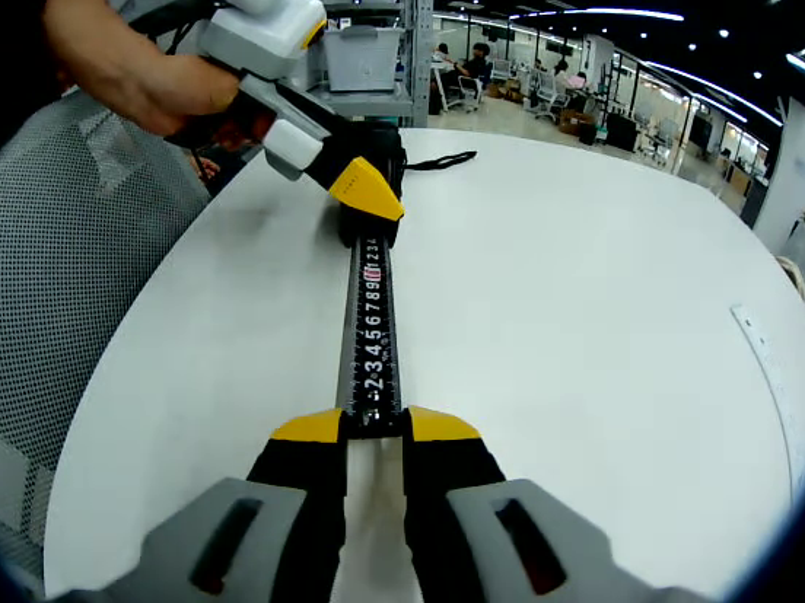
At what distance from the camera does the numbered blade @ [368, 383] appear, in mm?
125 millimeters
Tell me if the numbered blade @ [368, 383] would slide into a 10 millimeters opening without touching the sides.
No
